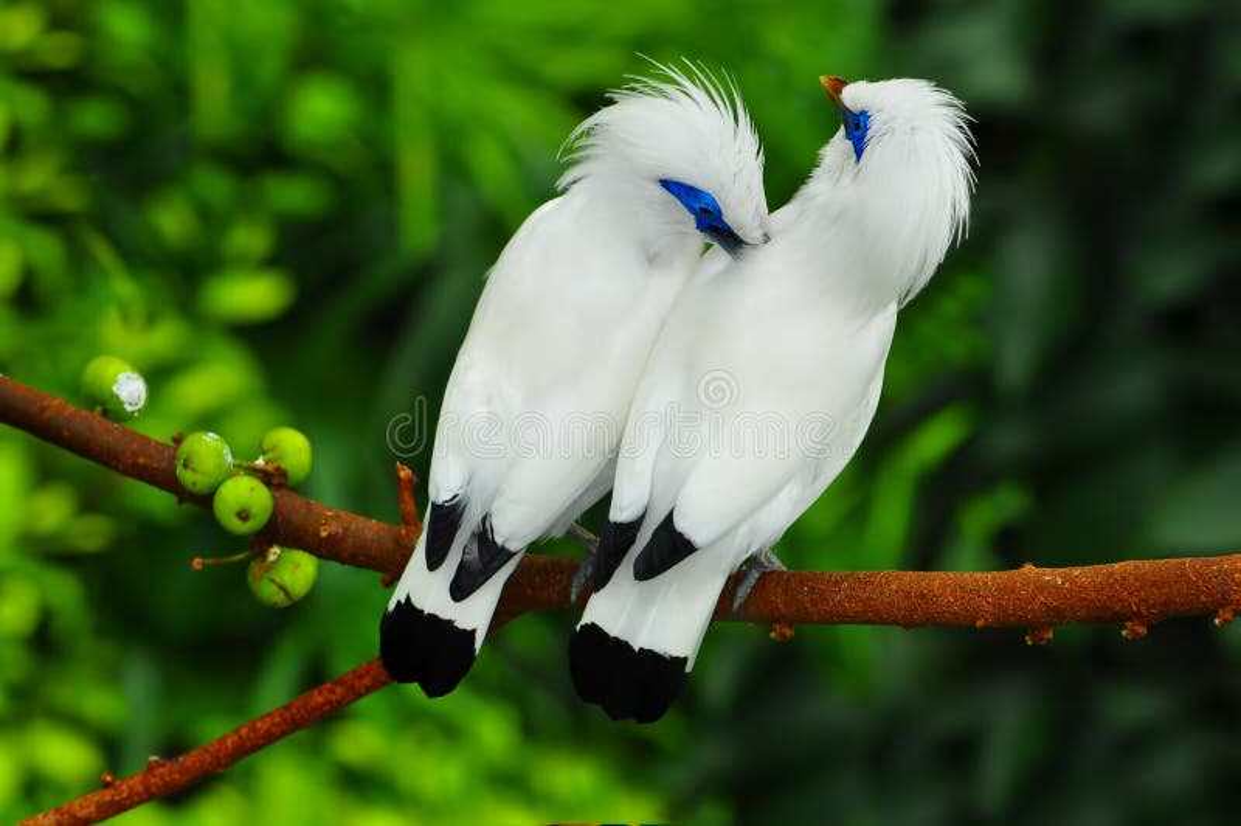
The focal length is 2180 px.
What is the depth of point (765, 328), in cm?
72.2
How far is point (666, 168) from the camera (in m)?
0.711
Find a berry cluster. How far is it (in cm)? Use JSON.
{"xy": [225, 480], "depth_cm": 69.3}
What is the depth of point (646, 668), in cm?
69.4
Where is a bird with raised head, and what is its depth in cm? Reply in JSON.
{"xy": [765, 385], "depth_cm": 71.3}
